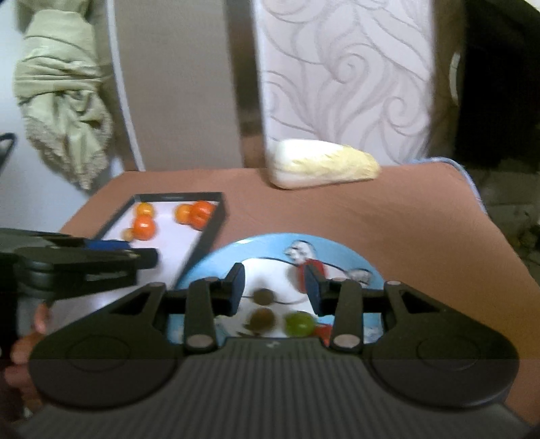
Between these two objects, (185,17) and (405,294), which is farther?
(185,17)

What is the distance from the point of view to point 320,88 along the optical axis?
20.25 inches

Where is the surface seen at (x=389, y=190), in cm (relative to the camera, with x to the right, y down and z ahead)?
(20.5, -3.0, 41.0)

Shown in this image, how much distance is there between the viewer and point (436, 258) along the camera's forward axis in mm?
267

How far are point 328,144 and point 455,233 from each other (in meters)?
0.257

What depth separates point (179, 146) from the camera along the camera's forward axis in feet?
1.811

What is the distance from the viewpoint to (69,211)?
56.0 centimetres

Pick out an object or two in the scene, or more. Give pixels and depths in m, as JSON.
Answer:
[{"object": "plate", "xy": [262, 296], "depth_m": 0.249}]

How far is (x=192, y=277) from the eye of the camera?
0.240m

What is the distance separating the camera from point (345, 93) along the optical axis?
51.6cm

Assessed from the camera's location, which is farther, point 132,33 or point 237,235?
point 132,33

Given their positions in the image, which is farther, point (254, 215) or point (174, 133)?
point (174, 133)

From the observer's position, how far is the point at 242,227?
14.03 inches

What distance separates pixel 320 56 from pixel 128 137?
493mm

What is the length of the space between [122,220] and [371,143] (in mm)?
568

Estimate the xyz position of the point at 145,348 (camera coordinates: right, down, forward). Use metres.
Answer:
(-0.031, 0.034, 0.049)

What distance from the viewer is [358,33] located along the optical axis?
0.432 meters

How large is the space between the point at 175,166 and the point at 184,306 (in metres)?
0.557
